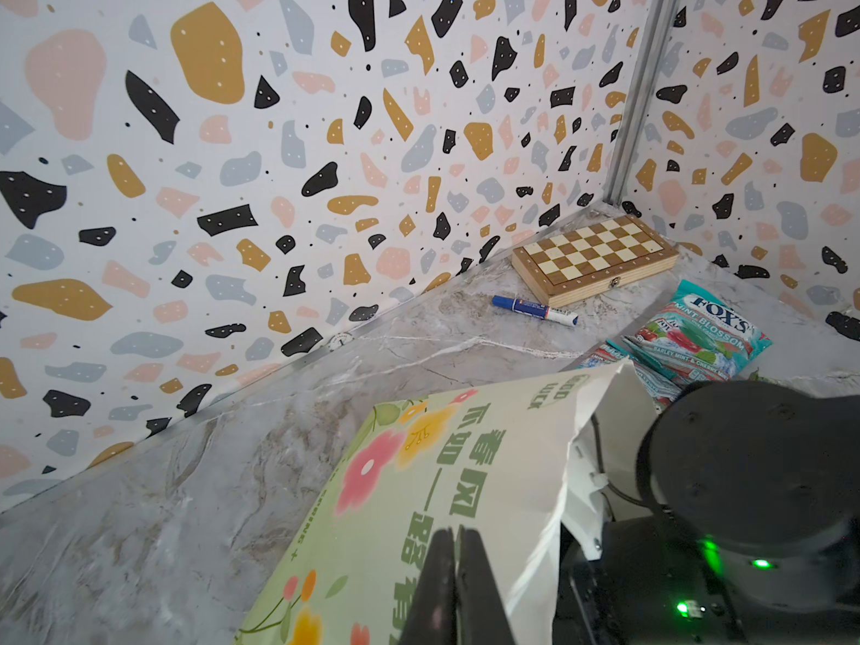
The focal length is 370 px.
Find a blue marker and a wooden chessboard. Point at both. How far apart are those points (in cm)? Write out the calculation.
Blue marker: at (528, 308), depth ≈ 55.1 cm
Wooden chessboard: at (568, 267), depth ≈ 58.0 cm
Offset across the image ≈ 9.3 cm
Depth offset = 58.0 - 55.1 = 2.9 cm
Distance = √(offset across the image² + depth offset²) = √(9.3² + 2.9²) = 9.7 cm
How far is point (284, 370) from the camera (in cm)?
52.4
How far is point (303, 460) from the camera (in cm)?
43.5
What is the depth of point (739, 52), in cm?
52.8
